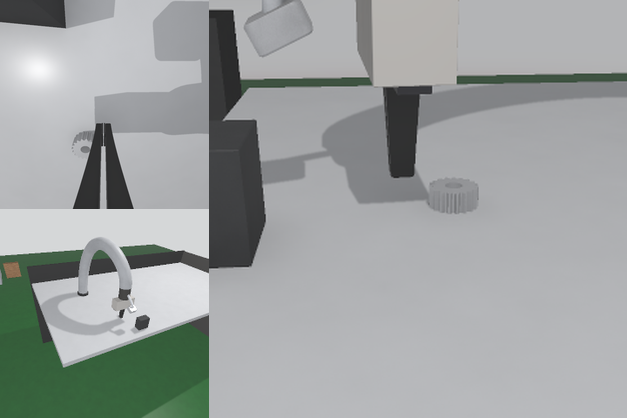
1. What's the distance to point [150, 125] from the camera position (centimetres)?
The estimated depth of point [150, 125] from the camera is 14.6 centimetres.
2. What's the distance from my viewpoint to the gear at [82, 142] (centimetres)?
The image puts the gear at [82, 142] at a depth of 13.4 centimetres.
3. Let me know the depth of point [164, 157]. Answer in centimetres.
The range from the camera to point [164, 157] is 17.5 centimetres.
4. Tell me the distance from the viewpoint to point [32, 52]. Answer in centimetres.
The range from the camera to point [32, 52] is 10.4 centimetres.
5. Need to know the nearer one: point [37, 91] or point [20, 150].
Checking point [37, 91] against point [20, 150], the one with less depth is point [37, 91].
6. Tell me the distance between the camera and point [84, 12]. Answer in centimetres.
Relative to the camera, point [84, 12] sits at a depth of 9.2 centimetres.
7. How far away from the viewer does point [48, 181] sit (centimetres)?
Point [48, 181] sits 19.1 centimetres from the camera.
